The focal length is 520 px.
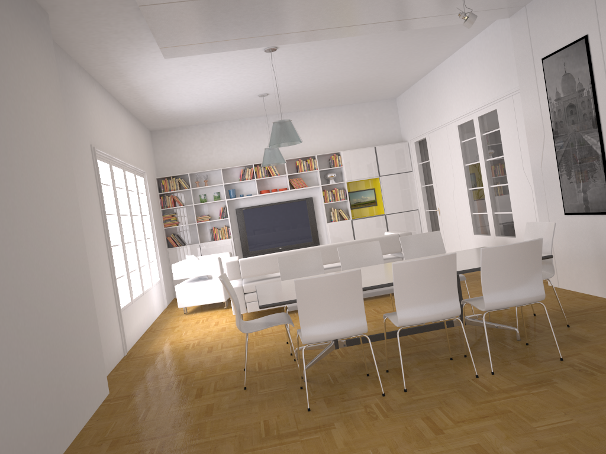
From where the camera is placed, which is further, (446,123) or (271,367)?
(446,123)

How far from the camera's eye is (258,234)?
36.5 feet

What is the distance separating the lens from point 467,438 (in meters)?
2.91

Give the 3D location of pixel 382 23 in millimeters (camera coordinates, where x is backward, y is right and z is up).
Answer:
(-5911, 897, 2166)

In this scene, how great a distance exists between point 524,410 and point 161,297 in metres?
7.23

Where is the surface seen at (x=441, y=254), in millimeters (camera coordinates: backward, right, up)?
(-5353, 1416, -393)

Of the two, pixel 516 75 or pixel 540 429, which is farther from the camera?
pixel 516 75

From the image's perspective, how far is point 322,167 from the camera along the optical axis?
37.2 ft

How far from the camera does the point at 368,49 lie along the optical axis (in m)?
7.50

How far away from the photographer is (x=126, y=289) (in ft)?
22.9

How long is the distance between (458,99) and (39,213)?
6.75 m

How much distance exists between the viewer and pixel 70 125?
18.0 feet

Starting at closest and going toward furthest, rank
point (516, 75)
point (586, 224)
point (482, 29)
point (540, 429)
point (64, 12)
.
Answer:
point (540, 429) < point (64, 12) < point (586, 224) < point (516, 75) < point (482, 29)

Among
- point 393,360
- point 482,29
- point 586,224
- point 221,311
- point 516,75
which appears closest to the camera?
point 393,360

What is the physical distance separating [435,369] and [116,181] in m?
5.25

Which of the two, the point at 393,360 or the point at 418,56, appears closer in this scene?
the point at 393,360

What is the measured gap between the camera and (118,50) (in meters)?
5.96

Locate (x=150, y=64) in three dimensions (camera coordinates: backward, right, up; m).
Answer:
(-6.62, -1.92, 1.92)

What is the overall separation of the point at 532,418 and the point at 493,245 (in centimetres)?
537

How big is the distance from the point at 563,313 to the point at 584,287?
138 cm

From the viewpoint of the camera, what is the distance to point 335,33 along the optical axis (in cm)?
601

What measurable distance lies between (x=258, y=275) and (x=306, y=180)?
14.9ft

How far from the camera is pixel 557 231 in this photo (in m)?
6.12
